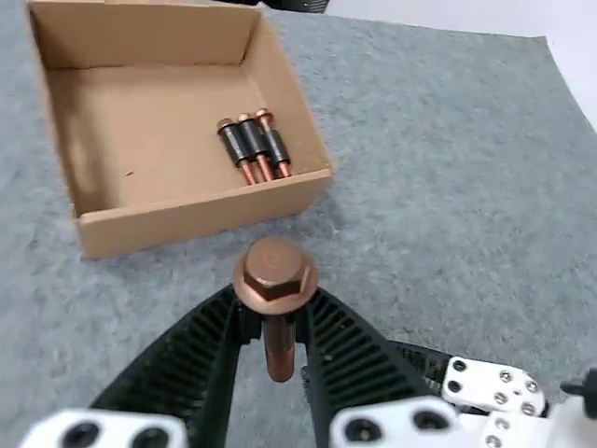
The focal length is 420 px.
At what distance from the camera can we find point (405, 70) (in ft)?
1.803

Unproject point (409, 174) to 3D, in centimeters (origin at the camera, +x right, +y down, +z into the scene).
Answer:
(13.2, -4.7, 45.8)

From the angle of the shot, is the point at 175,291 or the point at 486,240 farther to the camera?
the point at 486,240

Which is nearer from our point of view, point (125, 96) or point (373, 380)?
point (373, 380)

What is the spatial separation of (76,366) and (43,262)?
0.082 meters

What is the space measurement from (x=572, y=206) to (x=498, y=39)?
29.4 centimetres

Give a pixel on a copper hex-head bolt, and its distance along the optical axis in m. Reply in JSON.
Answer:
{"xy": [272, 281], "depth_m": 0.112}

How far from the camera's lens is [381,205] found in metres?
0.426

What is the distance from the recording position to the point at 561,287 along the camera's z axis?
1.412ft

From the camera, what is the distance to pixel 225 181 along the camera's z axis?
38.6 cm

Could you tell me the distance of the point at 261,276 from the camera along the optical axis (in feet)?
0.369

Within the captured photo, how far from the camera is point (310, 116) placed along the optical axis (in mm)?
349

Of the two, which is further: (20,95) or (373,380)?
(20,95)

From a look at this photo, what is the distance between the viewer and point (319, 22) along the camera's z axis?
0.557 metres

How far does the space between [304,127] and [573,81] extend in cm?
50.3

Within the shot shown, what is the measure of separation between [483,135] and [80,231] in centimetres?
46.3

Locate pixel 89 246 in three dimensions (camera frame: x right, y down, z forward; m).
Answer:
(-0.136, 0.020, 0.292)

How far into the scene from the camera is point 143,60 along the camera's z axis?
0.393m
